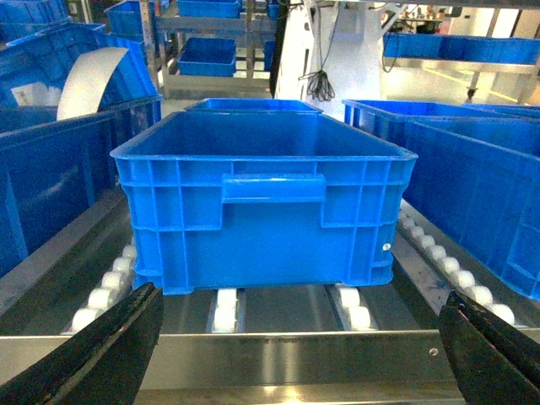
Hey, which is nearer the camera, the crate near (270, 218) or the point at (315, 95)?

The crate near (270, 218).

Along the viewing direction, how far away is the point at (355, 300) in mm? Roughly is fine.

397 mm.

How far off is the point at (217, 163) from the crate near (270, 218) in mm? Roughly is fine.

82 mm.

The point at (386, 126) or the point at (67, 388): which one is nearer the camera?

The point at (67, 388).

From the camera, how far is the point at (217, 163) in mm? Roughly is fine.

328 mm.

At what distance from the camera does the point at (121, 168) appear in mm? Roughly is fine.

322 mm.

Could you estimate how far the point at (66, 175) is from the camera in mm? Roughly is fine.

524 mm.

